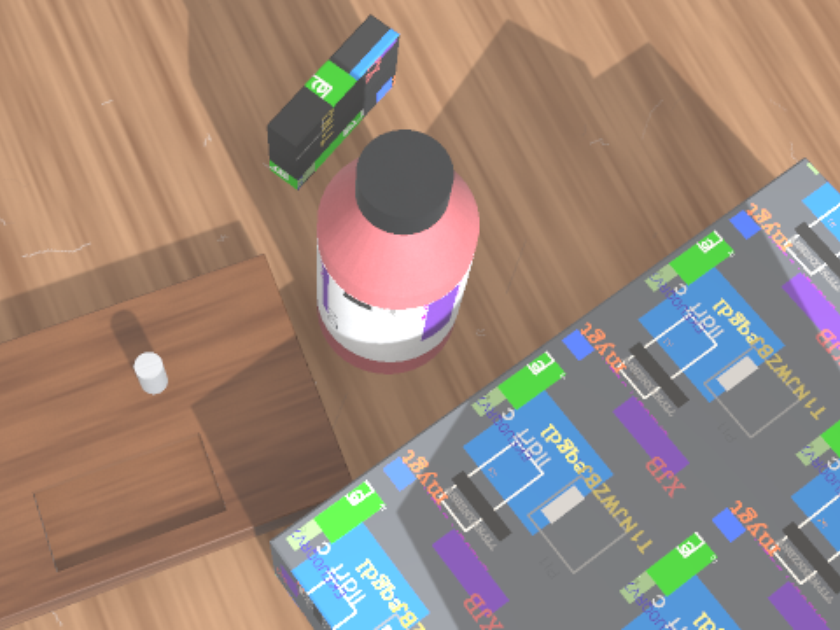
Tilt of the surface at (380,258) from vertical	31 deg
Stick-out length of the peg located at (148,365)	1.8 cm
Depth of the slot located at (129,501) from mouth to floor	0.4 cm
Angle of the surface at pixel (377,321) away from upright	0 deg
